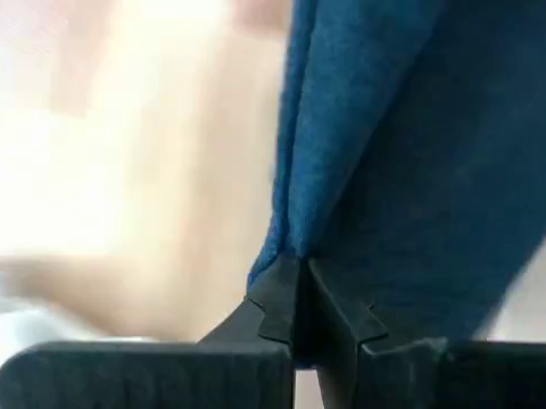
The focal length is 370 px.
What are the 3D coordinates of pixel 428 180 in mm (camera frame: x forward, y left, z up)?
(178, -75, 12)

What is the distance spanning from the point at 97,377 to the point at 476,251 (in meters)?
0.18

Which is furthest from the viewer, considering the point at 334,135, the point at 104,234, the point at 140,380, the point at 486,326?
the point at 104,234

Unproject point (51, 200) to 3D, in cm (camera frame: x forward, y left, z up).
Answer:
(22.6, 13.7, 0.2)

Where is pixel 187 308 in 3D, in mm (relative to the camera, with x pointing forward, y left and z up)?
(200, 47, -57)

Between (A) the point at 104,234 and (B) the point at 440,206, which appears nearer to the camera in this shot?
(B) the point at 440,206

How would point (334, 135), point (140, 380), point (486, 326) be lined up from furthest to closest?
point (486, 326), point (334, 135), point (140, 380)

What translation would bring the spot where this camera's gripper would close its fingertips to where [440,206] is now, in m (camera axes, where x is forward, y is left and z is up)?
(0.069, -0.072, 0.019)

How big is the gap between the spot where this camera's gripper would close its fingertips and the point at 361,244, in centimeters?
7.6

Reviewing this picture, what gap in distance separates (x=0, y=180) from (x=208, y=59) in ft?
0.52

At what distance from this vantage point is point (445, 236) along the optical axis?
7.01 inches

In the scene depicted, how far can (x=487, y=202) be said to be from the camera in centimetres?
17.6

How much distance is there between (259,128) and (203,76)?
48 millimetres

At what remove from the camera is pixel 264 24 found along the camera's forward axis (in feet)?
0.69

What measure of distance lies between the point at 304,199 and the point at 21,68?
23.6cm

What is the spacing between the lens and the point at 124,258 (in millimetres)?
212

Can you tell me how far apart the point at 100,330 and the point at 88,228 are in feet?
0.20

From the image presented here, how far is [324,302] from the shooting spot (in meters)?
0.08

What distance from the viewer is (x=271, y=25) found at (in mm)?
209

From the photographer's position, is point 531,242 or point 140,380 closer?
point 140,380

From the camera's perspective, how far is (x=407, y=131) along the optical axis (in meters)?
0.18

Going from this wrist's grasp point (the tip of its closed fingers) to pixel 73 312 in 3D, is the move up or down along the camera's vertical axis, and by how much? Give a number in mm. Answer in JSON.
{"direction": "down", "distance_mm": 44}

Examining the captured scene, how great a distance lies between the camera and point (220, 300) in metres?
0.20

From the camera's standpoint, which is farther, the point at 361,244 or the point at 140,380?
the point at 361,244

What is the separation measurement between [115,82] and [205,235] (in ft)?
0.37

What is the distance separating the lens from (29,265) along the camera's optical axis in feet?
0.74

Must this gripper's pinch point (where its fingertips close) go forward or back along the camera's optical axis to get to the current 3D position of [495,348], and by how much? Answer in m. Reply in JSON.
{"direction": "back", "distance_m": 0.073}
